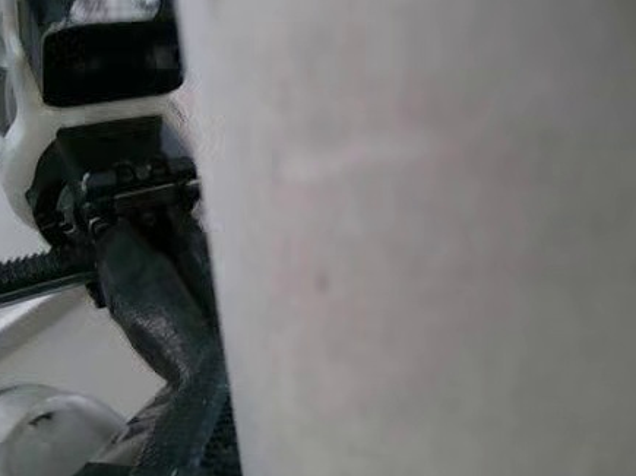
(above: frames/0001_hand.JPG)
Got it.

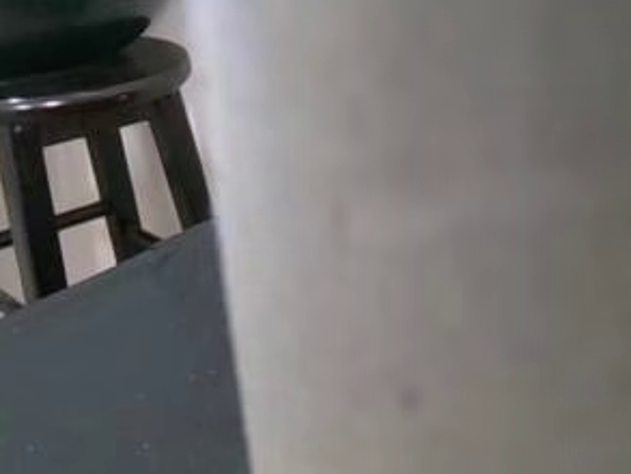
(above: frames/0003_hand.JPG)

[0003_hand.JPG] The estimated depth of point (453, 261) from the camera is 48 mm.
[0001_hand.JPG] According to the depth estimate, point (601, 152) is 42 mm from the camera.
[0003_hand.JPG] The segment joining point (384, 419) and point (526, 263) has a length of 14 mm.
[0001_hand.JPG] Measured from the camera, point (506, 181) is 43 mm away.
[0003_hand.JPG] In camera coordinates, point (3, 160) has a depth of 775 mm.
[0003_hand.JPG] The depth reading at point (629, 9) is 40 mm.
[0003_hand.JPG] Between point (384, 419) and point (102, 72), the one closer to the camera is point (384, 419).
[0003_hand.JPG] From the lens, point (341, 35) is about 47 mm away.
